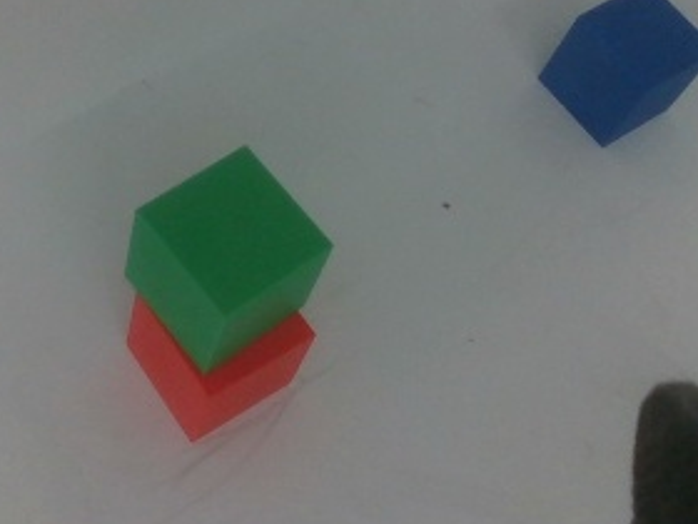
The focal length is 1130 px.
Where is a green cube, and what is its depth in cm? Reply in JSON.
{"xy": [230, 248], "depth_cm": 38.0}
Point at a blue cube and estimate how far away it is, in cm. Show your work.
Position in the image: (636, 51)
Edges: (572, 113), (674, 10)
Span in pixels = sqrt((674 - 572)**2 + (113 - 10)**2) = 145 px
Actual span ~ 6.9 cm
Depth = focal length * actual span / span in pixels = 1130 * 6.9 / 145 = 53.8 cm
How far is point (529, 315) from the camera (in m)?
0.513
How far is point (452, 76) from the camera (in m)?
0.585
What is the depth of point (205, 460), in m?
0.457
